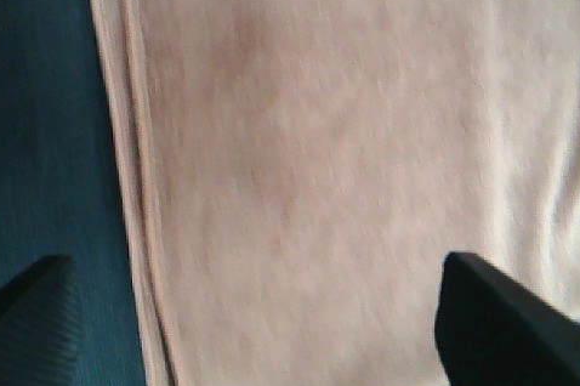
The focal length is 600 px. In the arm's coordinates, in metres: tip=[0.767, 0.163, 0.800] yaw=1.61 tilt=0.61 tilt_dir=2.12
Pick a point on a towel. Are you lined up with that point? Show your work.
Towel: at (358, 154)
Spot straight below the gripper: (136, 229)
Gap right in the picture ~ 0.087 m
Gap up in the picture ~ 0.019 m
Picture right, in the arm's axes = (cos(yaw), sin(yaw)) = (cos(1.61), sin(1.61)) = (-0.039, 0.999)
Picture up, in the arm's axes = (-sin(yaw), cos(yaw)) = (-0.999, -0.039)
Move = gap right * picture right + gap up * picture up = 0.087 * (-0.039, 0.999) + 0.019 * (-0.999, -0.039) = (-0.022, 0.086) m
New position = tip + move = (0.767, 0.163) + (-0.022, 0.086) = (0.745, 0.249) m
Distance to move = sqrt((-0.022)**2 + 0.086**2) = 0.089 m
Lined up (within 0.02 m)? 0.089 >= 0.02, so no
